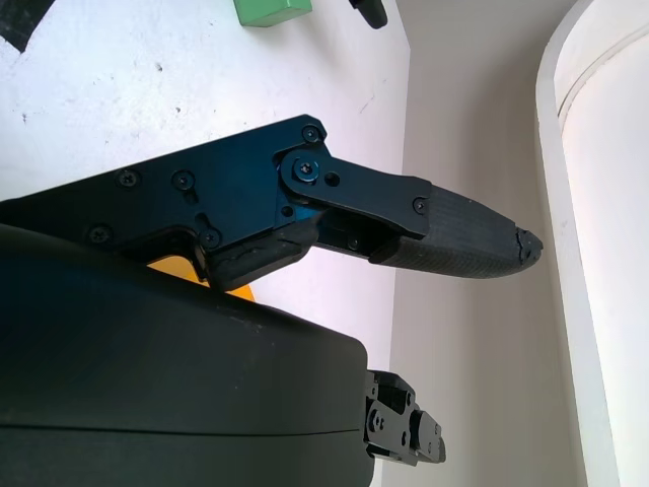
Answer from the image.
### The point at x=314, y=87 to the point at x=348, y=292, how far in centimetres? Return JSON.
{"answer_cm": 24.7}

### How much more distant from the viewpoint is the point at x=495, y=25 than the point at x=467, y=337 in centimetres? Return JSON.
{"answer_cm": 33.0}

### ok so the point at x=571, y=292 and the point at x=314, y=87, which one is further away from the camera in this shot
Return JSON.
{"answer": "point at x=571, y=292"}

